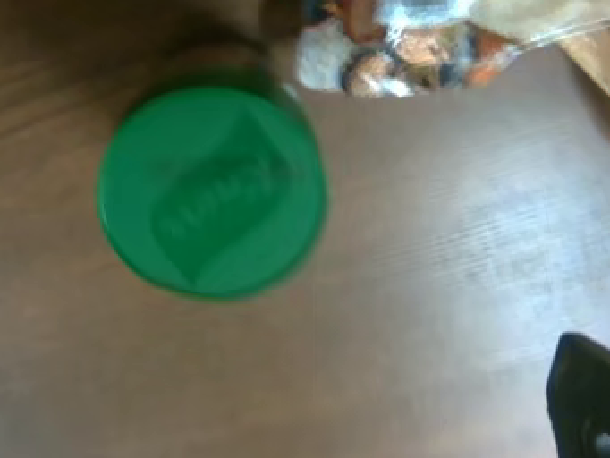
> fingers to the green-lidded jar located at [211, 178] how far
0.073 m
